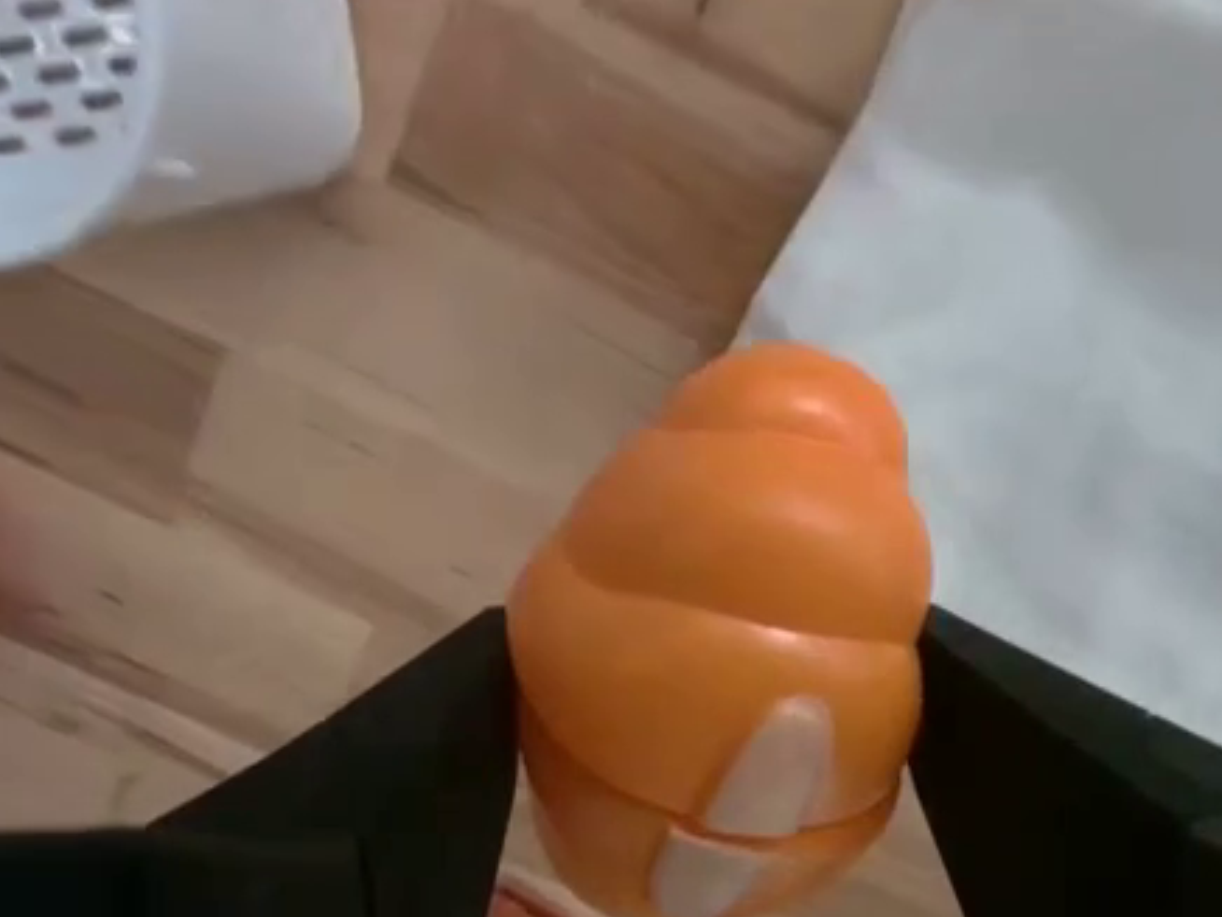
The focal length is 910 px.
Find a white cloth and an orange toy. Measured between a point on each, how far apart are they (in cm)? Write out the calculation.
White cloth: at (1150, 250), depth ≈ 16.0 cm
Orange toy: at (718, 598), depth ≈ 8.2 cm
Offset in the image plane ≈ 9.8 cm
Depth offset = 16.0 - 8.2 = 7.8 cm
Total distance = √(offset in the image plane² + depth offset²) = √(9.8² + 7.8²) = 12.5 cm
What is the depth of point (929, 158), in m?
0.156
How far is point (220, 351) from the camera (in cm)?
18.7
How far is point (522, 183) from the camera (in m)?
0.173
